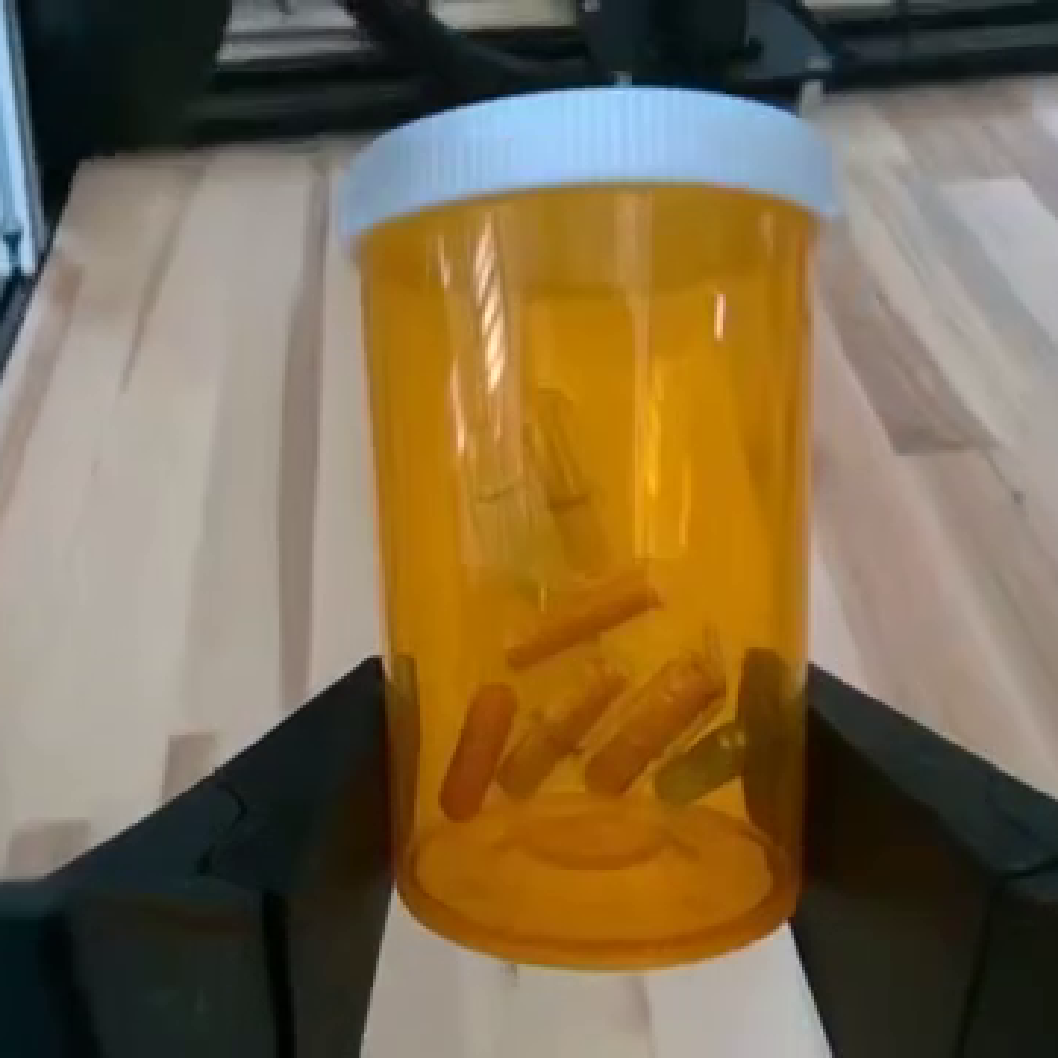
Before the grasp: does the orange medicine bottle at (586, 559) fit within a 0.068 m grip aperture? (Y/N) Y
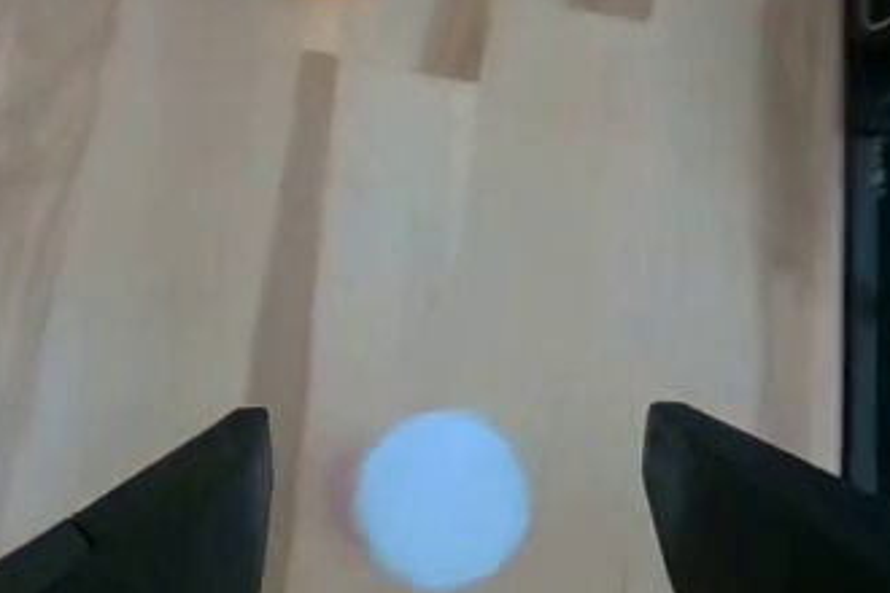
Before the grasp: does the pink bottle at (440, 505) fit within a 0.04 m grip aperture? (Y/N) Y
